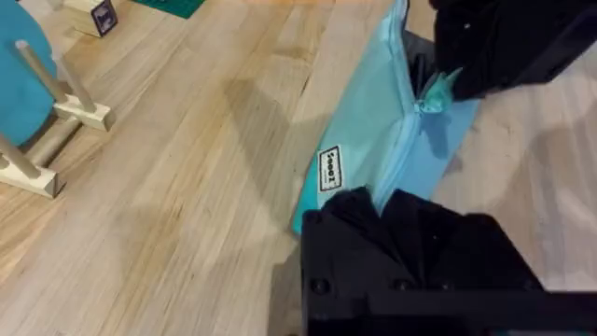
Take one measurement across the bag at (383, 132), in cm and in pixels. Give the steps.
True size ~ 9.1 cm
Endpoints: (336, 109), (447, 164)
Size in pixels = sqrt((447 - 336)**2 + (164 - 109)**2) = 124 px
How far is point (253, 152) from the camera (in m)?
0.293
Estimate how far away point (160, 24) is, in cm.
36.4
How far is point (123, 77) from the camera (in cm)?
31.9
